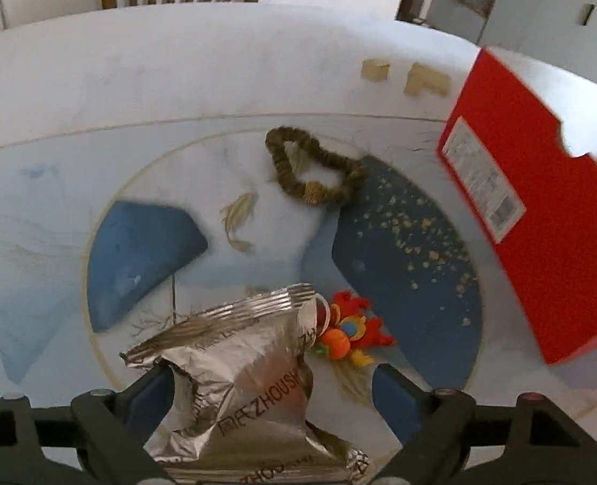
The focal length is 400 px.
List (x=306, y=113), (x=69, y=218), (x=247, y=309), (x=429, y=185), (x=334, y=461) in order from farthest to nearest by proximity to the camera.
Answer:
1. (x=306, y=113)
2. (x=429, y=185)
3. (x=69, y=218)
4. (x=247, y=309)
5. (x=334, y=461)

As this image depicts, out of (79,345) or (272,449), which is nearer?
(272,449)

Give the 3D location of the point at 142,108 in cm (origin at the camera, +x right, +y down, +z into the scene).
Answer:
(-13.1, -11.7, 31.0)

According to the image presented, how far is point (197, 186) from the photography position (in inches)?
10.36

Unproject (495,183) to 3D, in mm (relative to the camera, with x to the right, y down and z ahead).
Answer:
(146, -46, 268)

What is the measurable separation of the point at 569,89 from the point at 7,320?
48.4 centimetres

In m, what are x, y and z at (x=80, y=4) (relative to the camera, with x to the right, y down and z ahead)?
(-0.630, -0.732, 0.905)

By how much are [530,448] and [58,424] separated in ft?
0.351

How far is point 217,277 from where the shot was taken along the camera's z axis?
0.727 ft

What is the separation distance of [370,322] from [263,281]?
0.210 feet

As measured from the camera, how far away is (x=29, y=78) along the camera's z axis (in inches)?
12.84

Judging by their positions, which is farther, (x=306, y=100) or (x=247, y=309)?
(x=306, y=100)

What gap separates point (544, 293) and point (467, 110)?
15.1 centimetres

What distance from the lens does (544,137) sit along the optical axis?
217 mm

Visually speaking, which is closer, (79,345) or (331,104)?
(79,345)

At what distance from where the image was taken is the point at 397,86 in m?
0.407

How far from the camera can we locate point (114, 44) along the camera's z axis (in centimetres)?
38.2

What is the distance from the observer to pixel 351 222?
0.872 ft

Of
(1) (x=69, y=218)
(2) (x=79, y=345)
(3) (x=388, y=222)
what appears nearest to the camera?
(2) (x=79, y=345)

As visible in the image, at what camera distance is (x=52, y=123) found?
11.24 inches

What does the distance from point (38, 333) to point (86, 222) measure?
0.264 ft

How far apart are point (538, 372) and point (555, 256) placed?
2.98 inches

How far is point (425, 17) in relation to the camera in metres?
2.730
